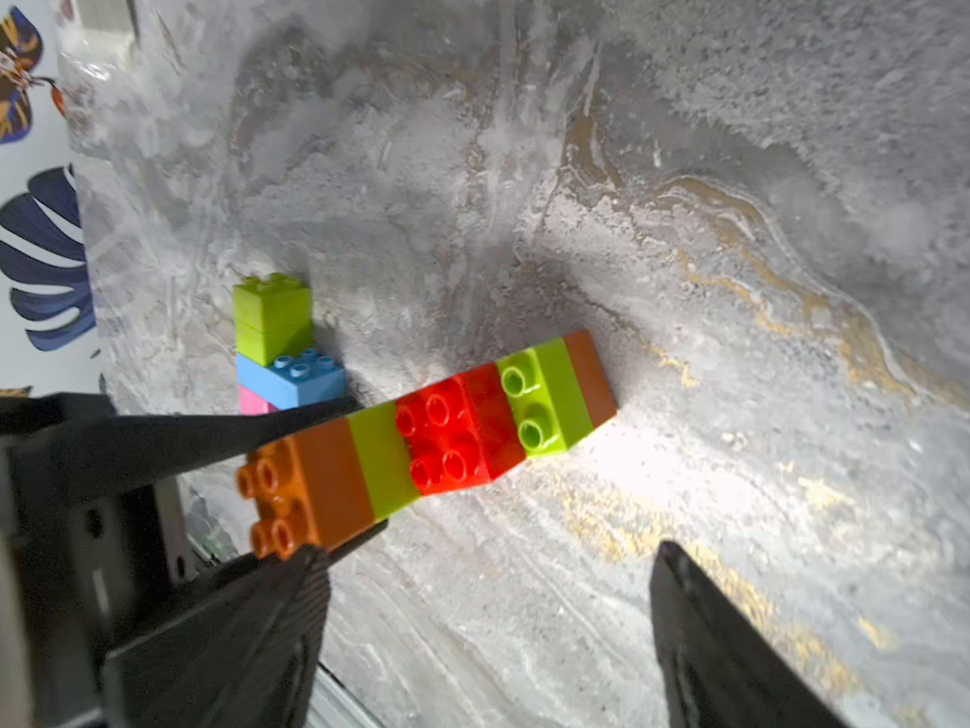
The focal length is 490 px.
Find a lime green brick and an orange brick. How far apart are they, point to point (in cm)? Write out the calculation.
Lime green brick: at (539, 383), depth ≈ 15.1 cm
Orange brick: at (301, 477), depth ≈ 13.8 cm
Difference across the image ≈ 7.2 cm
Depth difference = 15.1 - 13.8 = 1.3 cm
Straight-line distance = √(difference across the image² + depth difference²) = √(7.2² + 1.3²) = 7.3 cm
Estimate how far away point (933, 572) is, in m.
0.131
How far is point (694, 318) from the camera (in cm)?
15.9
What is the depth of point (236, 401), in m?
0.374
